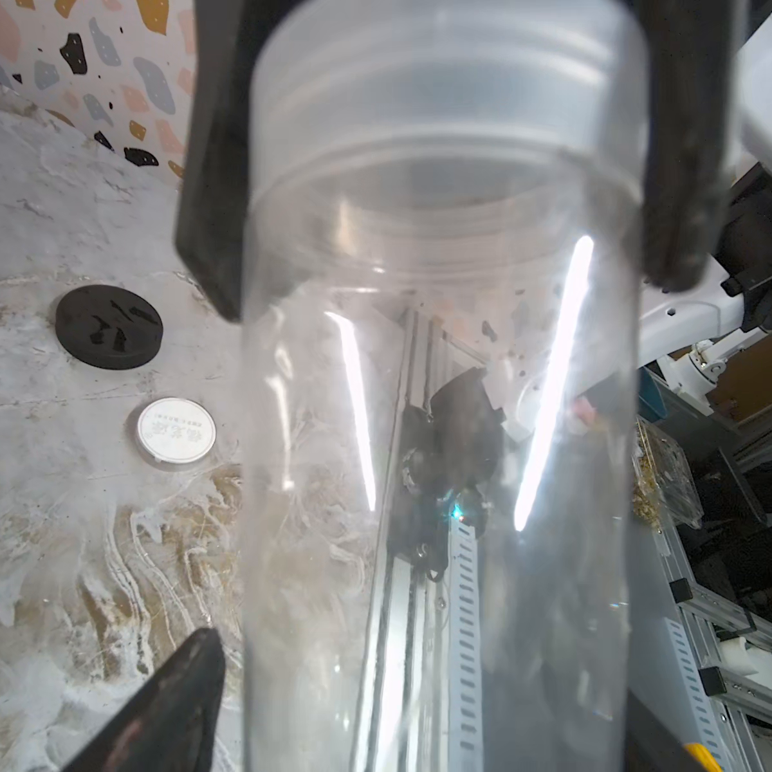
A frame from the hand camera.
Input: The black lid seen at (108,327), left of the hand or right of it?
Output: From what I can see, left.
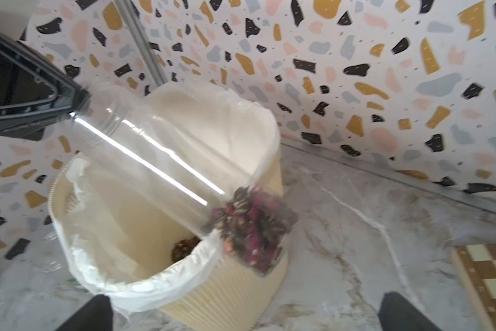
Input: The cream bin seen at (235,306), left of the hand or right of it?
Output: From what I can see, left.
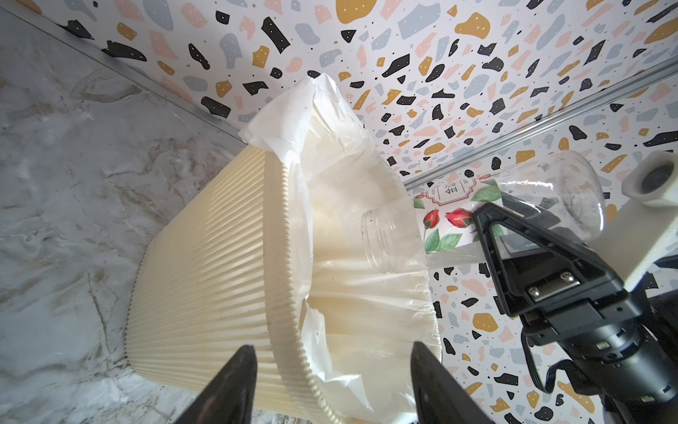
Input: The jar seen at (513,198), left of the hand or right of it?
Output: From what I can see, right.
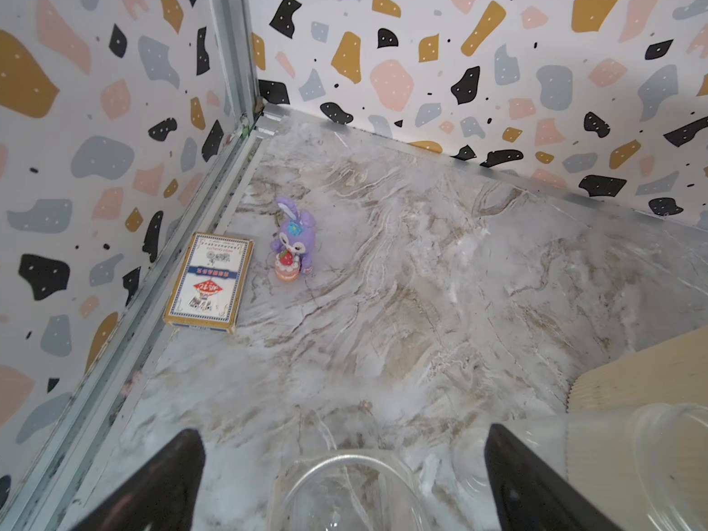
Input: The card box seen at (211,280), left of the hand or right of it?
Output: From what I can see, left.
